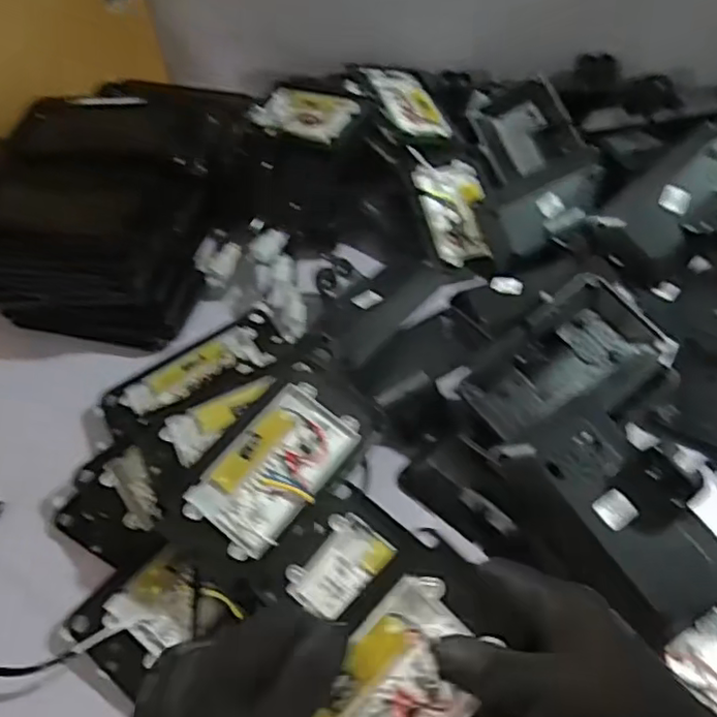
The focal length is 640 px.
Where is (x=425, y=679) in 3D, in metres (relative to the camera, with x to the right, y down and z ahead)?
(0.031, 0.151, 0.299)

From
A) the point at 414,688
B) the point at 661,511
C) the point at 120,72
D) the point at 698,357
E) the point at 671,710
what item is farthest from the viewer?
the point at 120,72

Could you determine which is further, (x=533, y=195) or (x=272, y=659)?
(x=533, y=195)

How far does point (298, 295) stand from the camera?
0.595 metres

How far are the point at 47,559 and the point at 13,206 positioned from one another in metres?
0.315

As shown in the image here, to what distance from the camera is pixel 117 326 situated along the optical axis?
24.89 inches

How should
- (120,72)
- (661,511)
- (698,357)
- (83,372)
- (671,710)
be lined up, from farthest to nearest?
(120,72), (83,372), (698,357), (661,511), (671,710)

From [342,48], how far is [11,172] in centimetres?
60.7

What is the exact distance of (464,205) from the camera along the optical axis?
658 millimetres

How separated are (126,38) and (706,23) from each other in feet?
2.426

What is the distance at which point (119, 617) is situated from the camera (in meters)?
0.410

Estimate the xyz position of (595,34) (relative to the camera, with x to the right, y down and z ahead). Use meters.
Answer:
(0.329, -0.450, 0.885)

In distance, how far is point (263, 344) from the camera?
53.8cm

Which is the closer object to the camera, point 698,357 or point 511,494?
point 511,494

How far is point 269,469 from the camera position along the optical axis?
0.431 meters

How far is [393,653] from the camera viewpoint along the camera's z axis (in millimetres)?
305

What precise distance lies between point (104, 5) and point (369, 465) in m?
0.712

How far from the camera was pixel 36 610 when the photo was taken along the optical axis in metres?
0.451

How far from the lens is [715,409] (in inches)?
20.23

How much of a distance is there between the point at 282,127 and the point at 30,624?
1.752ft

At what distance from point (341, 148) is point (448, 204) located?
0.444ft

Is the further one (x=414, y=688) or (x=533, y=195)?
(x=533, y=195)

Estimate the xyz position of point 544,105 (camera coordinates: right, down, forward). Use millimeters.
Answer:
(206, -279, 703)
